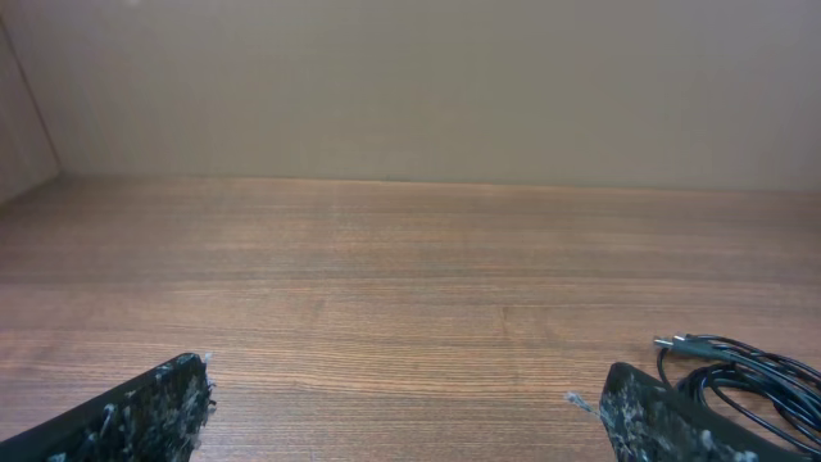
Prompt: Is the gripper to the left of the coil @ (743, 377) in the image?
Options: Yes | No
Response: Yes

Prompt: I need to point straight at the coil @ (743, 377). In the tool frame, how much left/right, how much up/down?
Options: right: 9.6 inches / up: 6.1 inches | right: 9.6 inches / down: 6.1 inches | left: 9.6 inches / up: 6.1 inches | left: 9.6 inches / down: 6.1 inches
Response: right: 9.6 inches / down: 6.1 inches

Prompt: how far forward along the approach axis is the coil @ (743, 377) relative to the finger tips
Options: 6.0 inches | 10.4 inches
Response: 6.0 inches

